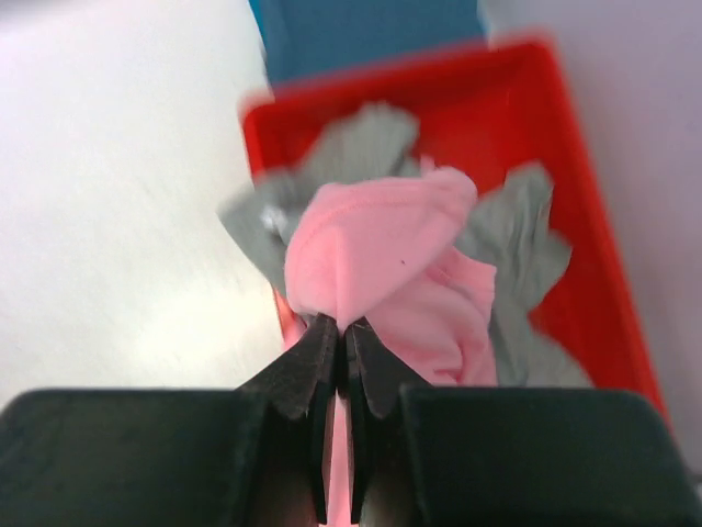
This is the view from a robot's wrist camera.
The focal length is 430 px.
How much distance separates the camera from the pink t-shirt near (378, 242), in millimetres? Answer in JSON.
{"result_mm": 159}
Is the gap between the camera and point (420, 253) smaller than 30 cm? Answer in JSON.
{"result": true}
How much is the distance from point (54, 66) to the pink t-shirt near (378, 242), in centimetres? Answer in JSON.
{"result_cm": 52.8}
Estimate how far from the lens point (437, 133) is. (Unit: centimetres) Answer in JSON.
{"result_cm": 45.9}
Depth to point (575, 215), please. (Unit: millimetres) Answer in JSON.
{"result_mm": 389}
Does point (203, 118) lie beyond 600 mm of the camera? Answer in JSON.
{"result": false}
